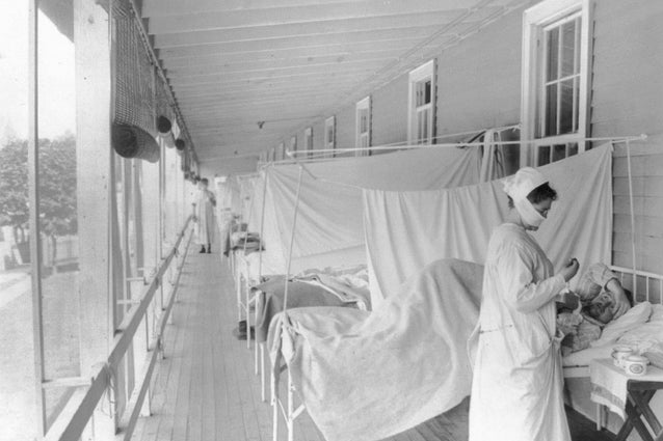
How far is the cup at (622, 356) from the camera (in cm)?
318.6
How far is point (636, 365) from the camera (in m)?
3.059
